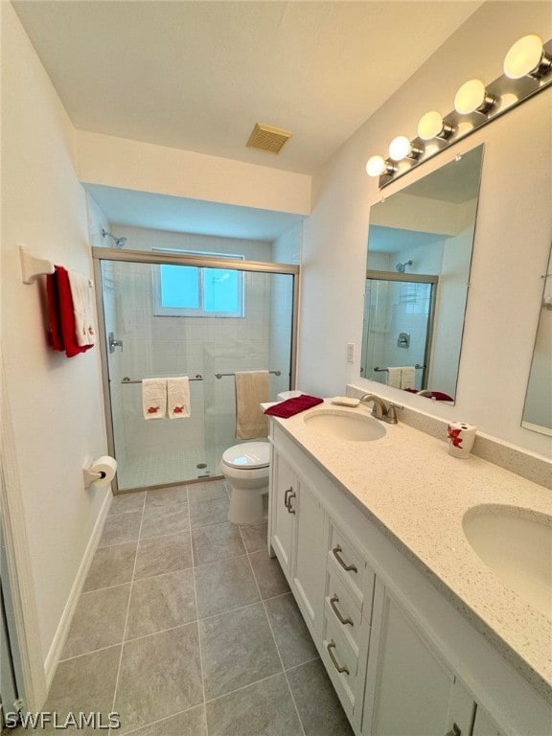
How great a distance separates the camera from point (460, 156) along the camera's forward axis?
1.08 m

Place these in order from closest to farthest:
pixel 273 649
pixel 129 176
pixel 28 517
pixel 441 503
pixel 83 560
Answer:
1. pixel 441 503
2. pixel 28 517
3. pixel 273 649
4. pixel 83 560
5. pixel 129 176

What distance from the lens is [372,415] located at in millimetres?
1430

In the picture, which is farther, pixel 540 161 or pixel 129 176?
pixel 129 176

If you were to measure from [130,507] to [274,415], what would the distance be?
148cm

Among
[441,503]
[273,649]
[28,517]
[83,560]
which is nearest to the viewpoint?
[441,503]

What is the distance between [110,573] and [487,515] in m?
1.78

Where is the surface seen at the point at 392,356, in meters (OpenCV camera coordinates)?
(0.60, -0.06, 1.48)

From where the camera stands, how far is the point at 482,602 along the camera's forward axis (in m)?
0.50

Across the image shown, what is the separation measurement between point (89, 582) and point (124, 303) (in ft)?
6.26

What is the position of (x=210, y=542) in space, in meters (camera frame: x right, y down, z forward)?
(-0.40, 1.07, 1.76)

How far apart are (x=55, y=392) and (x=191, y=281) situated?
1.63 meters

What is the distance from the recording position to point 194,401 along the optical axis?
2.66m

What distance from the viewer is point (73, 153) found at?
1.62 metres

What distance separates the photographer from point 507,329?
953 millimetres

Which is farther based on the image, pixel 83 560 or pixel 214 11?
pixel 83 560

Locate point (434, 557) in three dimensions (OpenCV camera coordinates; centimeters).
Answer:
(32, 38, 58)

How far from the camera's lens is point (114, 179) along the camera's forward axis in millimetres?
1755

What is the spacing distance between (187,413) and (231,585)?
4.15 ft

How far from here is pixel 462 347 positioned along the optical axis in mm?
1104

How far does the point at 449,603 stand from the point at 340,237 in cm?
182

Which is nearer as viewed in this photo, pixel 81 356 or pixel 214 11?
pixel 214 11

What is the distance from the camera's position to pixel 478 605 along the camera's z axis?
0.49 metres
